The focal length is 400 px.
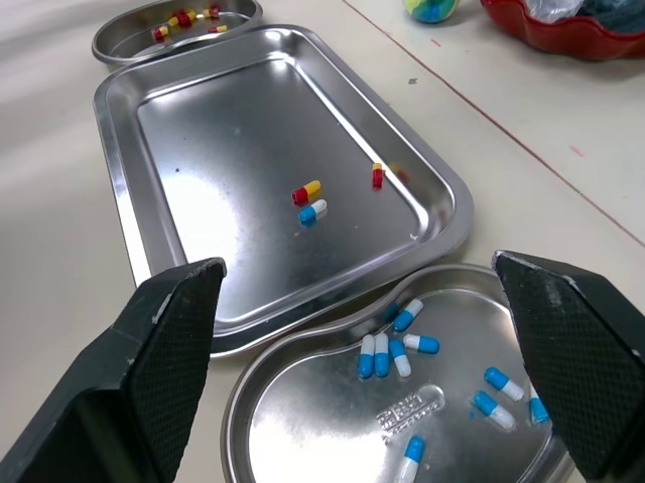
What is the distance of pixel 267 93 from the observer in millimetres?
361

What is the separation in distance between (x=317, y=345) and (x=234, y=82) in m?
0.279

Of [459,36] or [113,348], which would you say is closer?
[113,348]

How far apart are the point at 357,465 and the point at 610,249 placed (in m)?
0.198

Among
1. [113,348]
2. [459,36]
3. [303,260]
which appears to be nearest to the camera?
[113,348]

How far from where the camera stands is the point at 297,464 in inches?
7.16

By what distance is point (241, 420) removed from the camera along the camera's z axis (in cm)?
18.4

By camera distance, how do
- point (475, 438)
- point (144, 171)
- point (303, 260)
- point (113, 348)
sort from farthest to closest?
point (144, 171)
point (303, 260)
point (475, 438)
point (113, 348)

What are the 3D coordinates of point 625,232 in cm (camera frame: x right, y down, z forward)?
(19.2, -0.6, 24.6)

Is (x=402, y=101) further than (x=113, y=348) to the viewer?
Yes

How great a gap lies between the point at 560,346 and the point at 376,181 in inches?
8.65

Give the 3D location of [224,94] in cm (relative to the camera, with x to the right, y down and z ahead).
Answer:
(-9.2, -13.7, 36.4)

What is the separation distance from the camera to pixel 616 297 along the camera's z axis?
6.9 centimetres

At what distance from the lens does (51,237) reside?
27.1cm

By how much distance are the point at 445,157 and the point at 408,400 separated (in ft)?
0.590

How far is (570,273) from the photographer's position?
75 millimetres

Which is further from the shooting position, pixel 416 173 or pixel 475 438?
pixel 416 173

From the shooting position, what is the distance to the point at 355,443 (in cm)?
18.7

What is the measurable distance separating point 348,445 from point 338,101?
10.46 inches

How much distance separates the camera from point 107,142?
0.966 feet

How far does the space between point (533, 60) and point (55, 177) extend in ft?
1.403

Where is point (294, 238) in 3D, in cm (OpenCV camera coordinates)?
(-1.9, -0.2, 26.3)

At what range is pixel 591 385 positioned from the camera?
0.067 metres
